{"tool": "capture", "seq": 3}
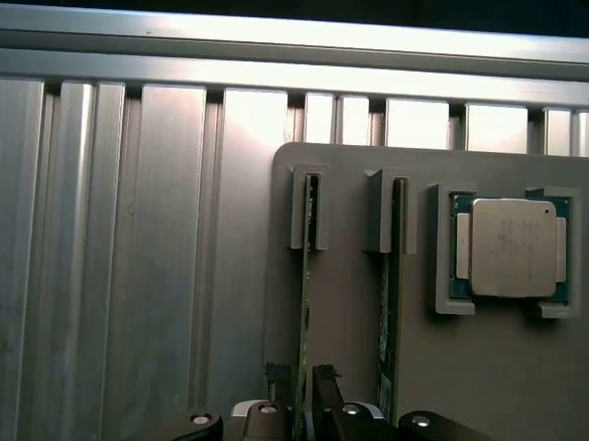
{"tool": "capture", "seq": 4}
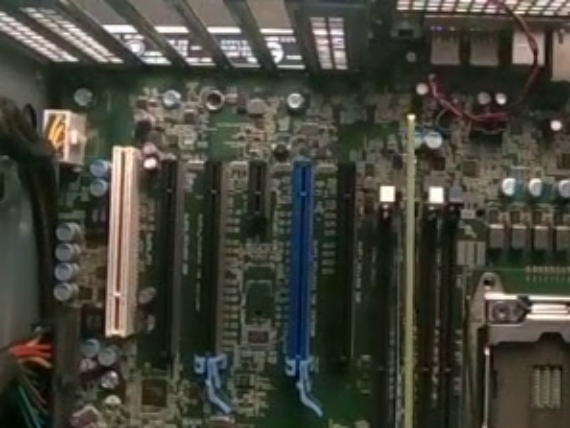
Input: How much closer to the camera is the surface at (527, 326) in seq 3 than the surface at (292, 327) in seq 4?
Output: 162 mm.
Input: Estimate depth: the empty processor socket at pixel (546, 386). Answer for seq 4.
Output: 339 mm.
